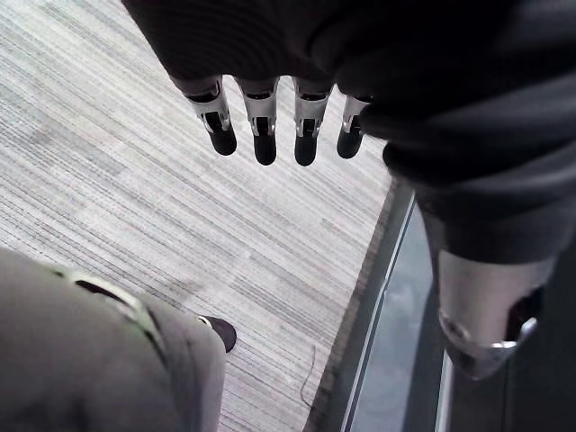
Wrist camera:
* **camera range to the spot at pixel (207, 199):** 0.618 m
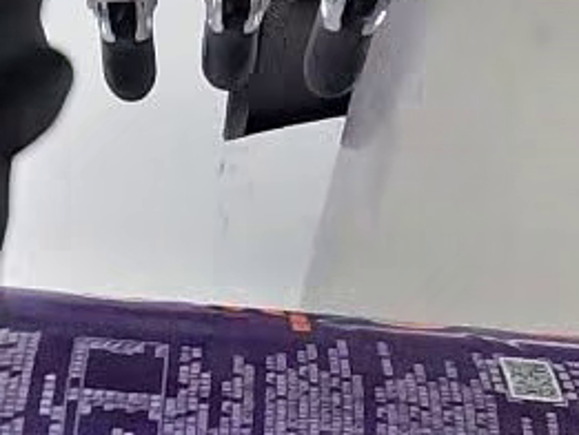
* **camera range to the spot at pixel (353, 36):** 0.178 m
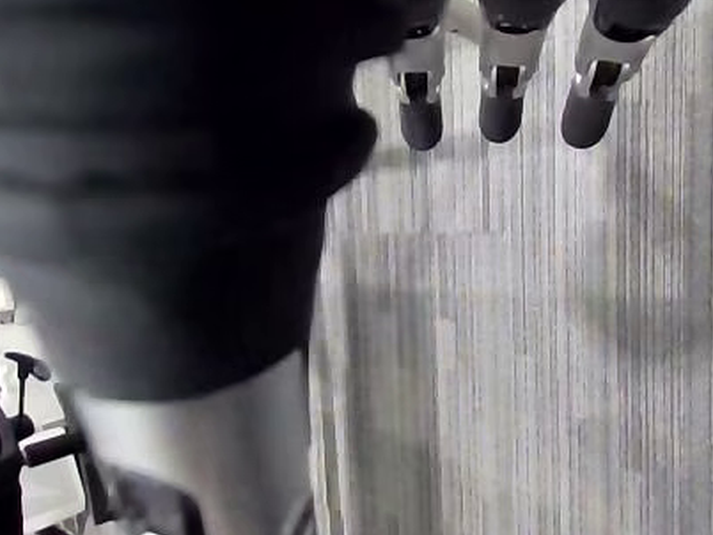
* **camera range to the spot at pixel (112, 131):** 0.051 m
